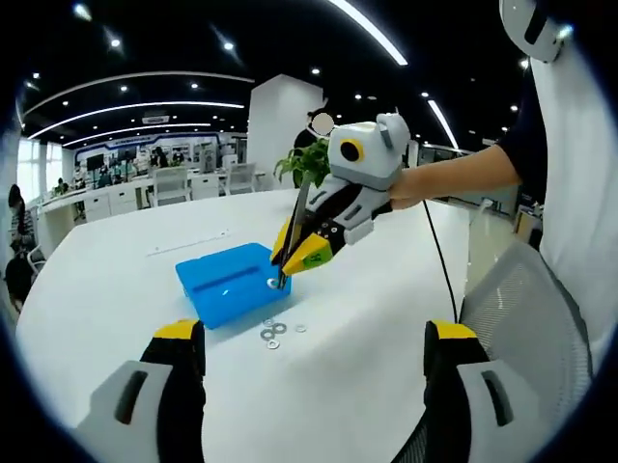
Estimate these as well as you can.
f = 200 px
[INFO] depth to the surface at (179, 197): 208 centimeters
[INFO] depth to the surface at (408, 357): 20 centimeters
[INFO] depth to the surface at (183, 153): 470 centimeters
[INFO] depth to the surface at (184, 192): 211 centimeters
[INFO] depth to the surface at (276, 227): 64 centimeters
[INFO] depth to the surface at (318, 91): 335 centimeters
